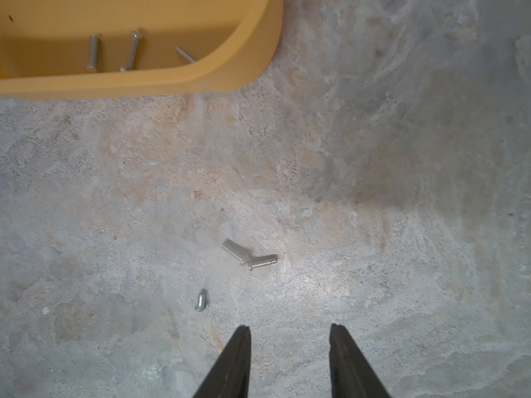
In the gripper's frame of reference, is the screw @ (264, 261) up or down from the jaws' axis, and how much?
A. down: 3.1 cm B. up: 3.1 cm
A.
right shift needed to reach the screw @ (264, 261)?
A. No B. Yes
A.
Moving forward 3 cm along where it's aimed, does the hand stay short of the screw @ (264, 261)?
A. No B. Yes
B.
